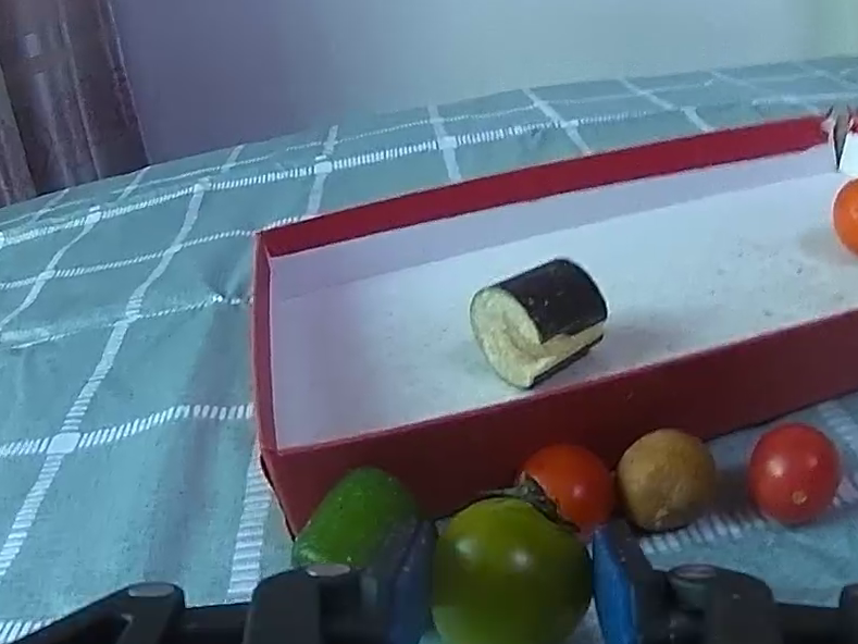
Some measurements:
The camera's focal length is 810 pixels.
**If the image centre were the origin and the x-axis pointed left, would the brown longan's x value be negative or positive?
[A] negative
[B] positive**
A

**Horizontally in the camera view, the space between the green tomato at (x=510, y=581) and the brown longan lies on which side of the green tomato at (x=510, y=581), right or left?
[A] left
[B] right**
B

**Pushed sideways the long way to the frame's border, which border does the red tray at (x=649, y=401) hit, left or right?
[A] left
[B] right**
A

